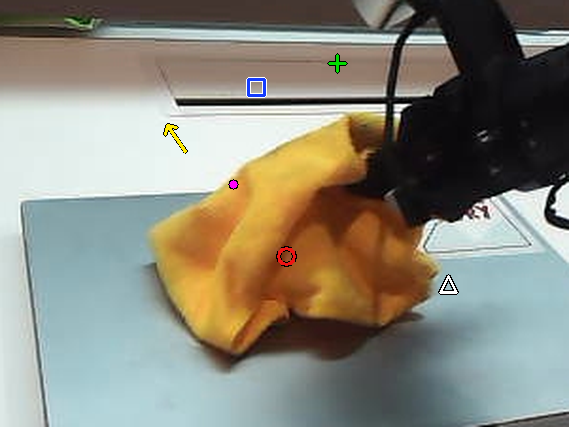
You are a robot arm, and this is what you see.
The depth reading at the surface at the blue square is 74 cm.
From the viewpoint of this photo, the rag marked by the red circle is 43 cm away.
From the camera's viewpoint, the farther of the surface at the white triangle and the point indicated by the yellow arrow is the point indicated by the yellow arrow.
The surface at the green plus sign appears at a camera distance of 81 cm.
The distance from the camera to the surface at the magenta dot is 45 cm.
